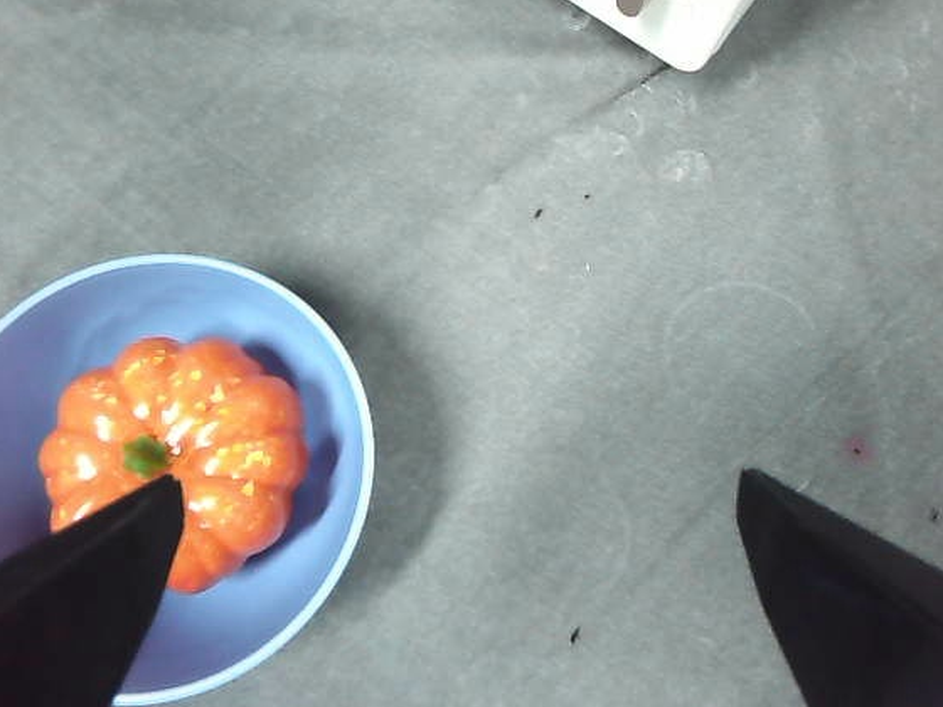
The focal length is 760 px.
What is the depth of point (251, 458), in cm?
23.6
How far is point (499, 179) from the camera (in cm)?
32.4
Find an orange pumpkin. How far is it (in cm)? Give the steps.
Pixel: (196, 413)
Endpoints: (61, 396), (290, 507)
Span in pixels = sqrt((290 - 61)^2 + (507 - 396)^2) = 254 px
Real span: about 7.9 cm
Distance from the camera = focal length * real span / span in pixels = 760 * 7.9 / 254 = 23.6 cm
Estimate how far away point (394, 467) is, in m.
0.290
